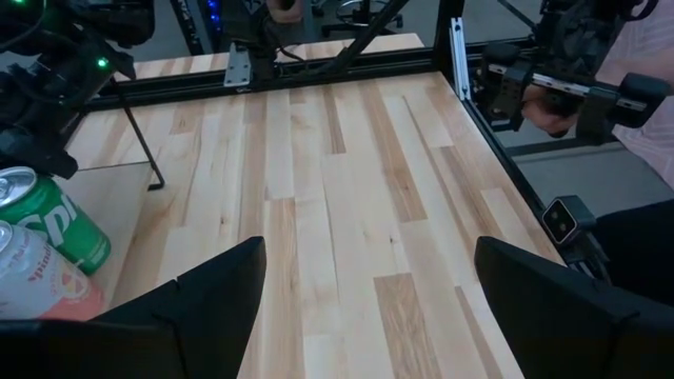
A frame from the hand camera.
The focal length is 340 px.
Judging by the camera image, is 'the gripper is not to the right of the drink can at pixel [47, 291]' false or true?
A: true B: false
B
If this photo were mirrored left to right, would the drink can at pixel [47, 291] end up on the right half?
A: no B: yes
B
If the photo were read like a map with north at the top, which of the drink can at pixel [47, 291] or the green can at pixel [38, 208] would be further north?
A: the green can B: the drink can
A
